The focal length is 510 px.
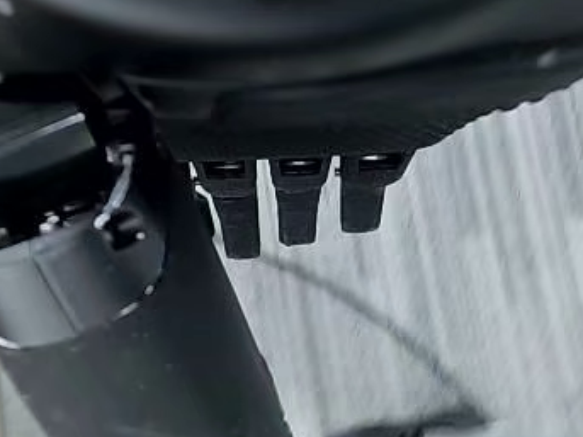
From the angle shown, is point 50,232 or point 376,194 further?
point 376,194

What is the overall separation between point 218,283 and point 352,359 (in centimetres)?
52.1

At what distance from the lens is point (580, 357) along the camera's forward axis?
1.831 ft

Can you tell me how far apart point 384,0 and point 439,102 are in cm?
1.6

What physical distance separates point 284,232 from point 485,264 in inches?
19.20

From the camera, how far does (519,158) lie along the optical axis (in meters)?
0.61

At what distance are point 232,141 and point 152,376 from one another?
0.03 metres

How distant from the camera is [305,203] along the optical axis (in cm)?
13.5

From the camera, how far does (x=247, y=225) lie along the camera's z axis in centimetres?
14.0

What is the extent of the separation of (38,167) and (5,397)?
64.4 centimetres

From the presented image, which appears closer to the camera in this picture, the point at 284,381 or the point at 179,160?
the point at 179,160

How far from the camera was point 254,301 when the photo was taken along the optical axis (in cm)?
59.3

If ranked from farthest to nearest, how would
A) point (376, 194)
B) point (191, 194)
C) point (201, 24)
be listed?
point (376, 194) > point (191, 194) > point (201, 24)

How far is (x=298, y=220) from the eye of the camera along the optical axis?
144 mm

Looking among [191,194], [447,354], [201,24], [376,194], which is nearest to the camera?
[201,24]

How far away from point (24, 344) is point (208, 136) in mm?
36

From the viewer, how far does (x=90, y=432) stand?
0.224 feet

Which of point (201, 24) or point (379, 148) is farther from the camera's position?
point (379, 148)

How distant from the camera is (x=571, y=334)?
1.853ft

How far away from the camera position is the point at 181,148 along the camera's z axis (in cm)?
7.2

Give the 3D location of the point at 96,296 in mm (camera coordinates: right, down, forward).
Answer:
(-24, 10, 61)

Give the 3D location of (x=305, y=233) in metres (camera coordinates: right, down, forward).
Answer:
(0.004, 0.005, 0.152)

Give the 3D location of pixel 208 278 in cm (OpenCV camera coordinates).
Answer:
(-1.2, 0.9, 7.3)
